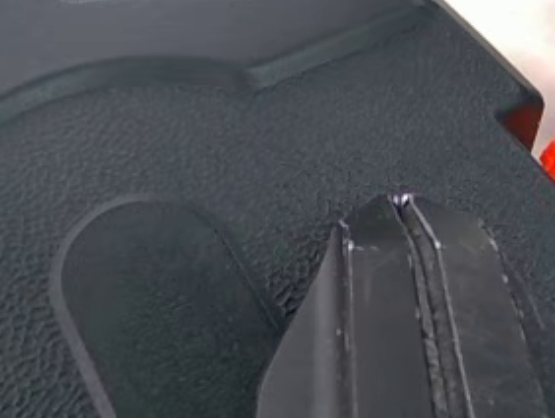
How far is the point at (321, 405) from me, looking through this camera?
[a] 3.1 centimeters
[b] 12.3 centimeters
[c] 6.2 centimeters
c
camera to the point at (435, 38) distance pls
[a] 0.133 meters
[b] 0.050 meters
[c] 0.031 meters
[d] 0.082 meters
a
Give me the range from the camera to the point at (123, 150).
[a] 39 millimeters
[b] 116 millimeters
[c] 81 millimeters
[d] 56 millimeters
b
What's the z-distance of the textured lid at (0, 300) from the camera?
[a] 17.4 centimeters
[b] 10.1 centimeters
b
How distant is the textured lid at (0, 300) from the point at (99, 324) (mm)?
13 millimeters
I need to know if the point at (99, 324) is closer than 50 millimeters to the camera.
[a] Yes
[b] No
b
